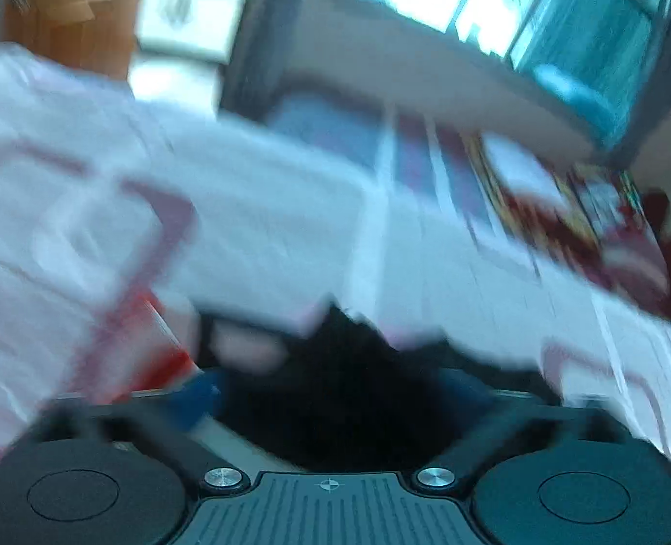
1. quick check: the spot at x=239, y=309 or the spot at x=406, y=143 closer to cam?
the spot at x=239, y=309
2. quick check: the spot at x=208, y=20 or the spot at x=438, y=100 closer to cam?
the spot at x=438, y=100
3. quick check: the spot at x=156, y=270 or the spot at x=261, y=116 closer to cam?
the spot at x=156, y=270
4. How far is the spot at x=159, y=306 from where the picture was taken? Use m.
0.17 m
